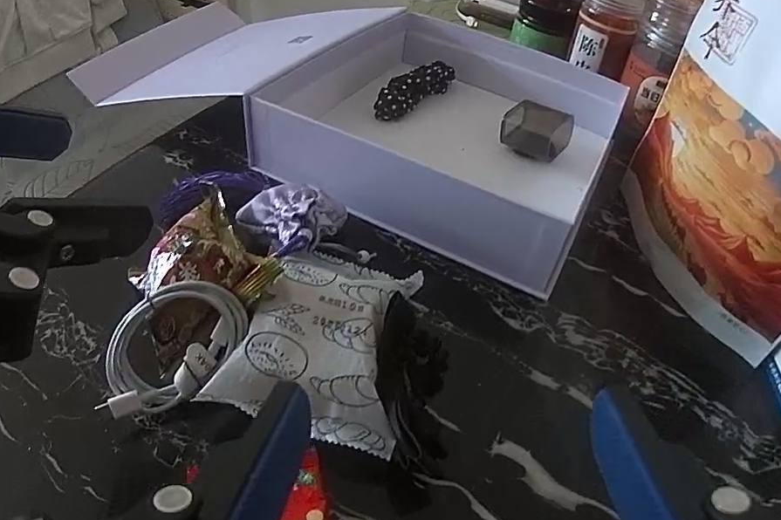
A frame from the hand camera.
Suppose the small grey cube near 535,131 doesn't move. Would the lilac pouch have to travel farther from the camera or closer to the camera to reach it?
Farther.

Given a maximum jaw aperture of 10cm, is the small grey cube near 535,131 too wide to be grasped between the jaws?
No.

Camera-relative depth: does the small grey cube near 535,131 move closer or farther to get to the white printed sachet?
Closer.

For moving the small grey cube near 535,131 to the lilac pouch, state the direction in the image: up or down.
Down.

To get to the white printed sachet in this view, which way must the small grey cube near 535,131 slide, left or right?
Left.

